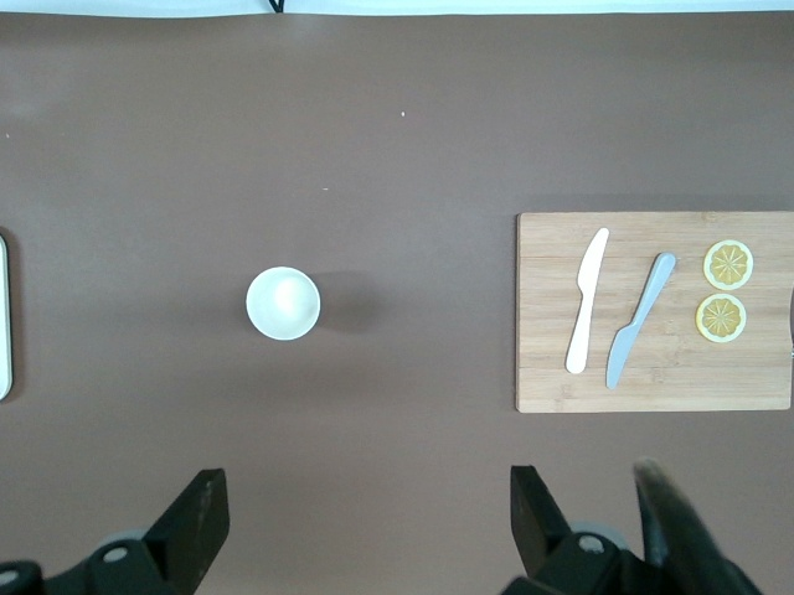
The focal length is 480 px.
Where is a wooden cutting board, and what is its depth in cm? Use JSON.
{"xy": [676, 371], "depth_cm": 56.7}
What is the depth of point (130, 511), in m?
0.591
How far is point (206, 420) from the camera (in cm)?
58.5
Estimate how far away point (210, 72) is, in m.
0.561
